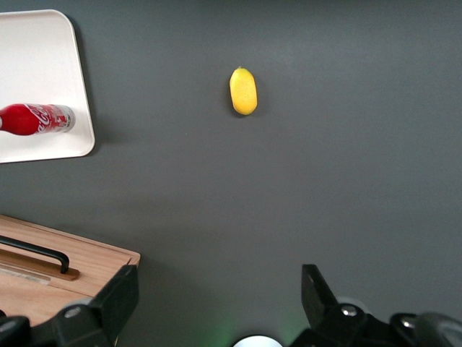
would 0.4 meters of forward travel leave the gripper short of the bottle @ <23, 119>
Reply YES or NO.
NO

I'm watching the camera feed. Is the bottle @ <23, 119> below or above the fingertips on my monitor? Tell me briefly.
The bottle @ <23, 119> appears above the fingertips in the picture.

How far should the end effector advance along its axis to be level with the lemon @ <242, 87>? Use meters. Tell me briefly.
0.364 meters along the approach axis.

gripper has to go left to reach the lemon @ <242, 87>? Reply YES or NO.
NO

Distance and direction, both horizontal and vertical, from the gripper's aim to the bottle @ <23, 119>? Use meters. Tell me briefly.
Just 0.300 meters left and 0.100 meters up.

